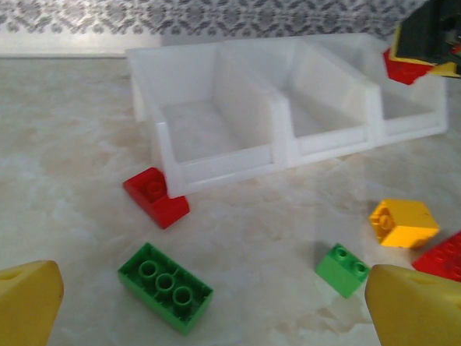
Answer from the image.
To aim the arm at the small green block at (163, 285), jog it 3.6 cm left and 10.2 cm down.
The estimated depth of the small green block at (163, 285) from the camera is 22.1 cm.
